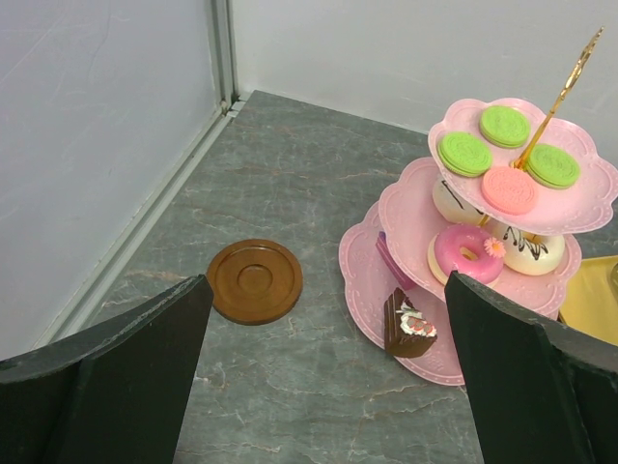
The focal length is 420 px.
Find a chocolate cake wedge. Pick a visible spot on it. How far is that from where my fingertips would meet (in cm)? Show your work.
Where the fingertips would meet: at (328, 285), depth: about 14.9 cm
Chocolate cake wedge: at (409, 333), depth: about 41.6 cm
Forward = object depth - fingertip depth = 41.6 - 14.9 = 26.7 cm
Right of the fingertips: about 7.8 cm
Down from the fingertips: about 8.1 cm
Total distance = sqrt(forward^2 + right^2 + down^2) = sqrt(26.7^2 + 7.8^2 + 8.1^2) = 29.0 cm
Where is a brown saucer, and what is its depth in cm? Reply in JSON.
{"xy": [253, 271], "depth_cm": 48.8}
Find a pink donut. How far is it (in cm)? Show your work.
Position in the image: (463, 236)
Edges: (434, 254), (489, 254)
Size in pixels = 489 - 434 = 55 px
True size: about 5.0 cm
Depth = focal length * true size / size in pixels = 420 * 5.0 / 55 = 38.2 cm
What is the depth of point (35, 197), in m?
0.41
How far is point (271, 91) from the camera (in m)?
0.72
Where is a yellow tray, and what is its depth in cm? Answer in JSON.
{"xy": [592, 313], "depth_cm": 50.6}
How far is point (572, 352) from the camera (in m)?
0.08
